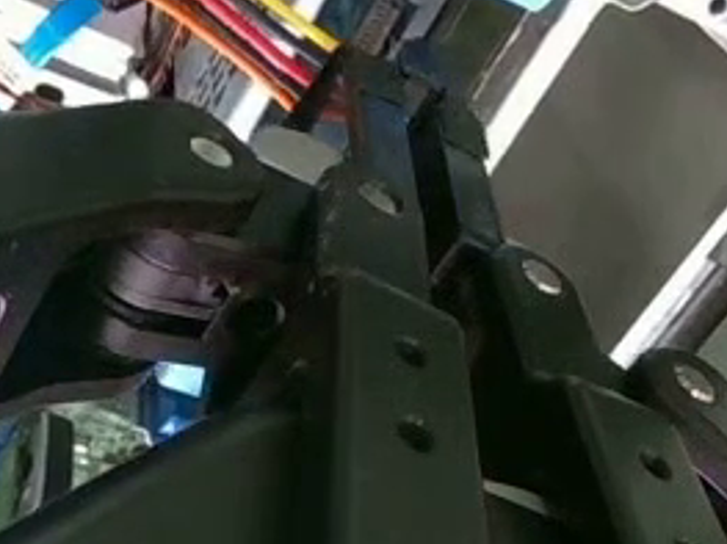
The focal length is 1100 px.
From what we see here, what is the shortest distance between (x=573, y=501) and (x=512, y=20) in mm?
101

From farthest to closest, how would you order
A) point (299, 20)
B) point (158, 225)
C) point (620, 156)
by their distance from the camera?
1. point (620, 156)
2. point (299, 20)
3. point (158, 225)

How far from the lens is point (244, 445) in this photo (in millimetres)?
85

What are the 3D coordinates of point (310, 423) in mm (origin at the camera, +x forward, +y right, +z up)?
(86, -4, -12)

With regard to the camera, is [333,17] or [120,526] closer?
[120,526]

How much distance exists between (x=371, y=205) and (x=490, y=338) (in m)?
0.02

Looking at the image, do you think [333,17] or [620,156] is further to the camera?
[620,156]

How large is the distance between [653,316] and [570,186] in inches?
3.07

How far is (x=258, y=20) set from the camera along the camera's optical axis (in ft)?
0.53

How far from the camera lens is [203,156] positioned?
0.355 feet

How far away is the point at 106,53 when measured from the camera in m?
0.32

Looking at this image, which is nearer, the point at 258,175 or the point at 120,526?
the point at 120,526

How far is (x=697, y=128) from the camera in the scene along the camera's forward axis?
0.23m

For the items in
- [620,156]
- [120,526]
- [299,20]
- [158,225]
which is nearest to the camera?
[120,526]

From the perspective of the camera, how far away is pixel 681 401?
11.9 centimetres

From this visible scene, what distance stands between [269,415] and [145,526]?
0.058 ft

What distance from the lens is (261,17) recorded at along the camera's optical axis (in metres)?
0.16

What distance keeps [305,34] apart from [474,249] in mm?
50

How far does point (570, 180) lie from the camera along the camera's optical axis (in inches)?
10.69

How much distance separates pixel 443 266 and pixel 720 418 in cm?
3.5

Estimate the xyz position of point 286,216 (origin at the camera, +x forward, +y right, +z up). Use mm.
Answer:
(117, -8, 6)

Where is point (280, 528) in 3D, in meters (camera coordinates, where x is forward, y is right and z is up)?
(0.079, -0.006, -0.018)

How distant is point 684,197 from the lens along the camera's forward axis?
0.717ft
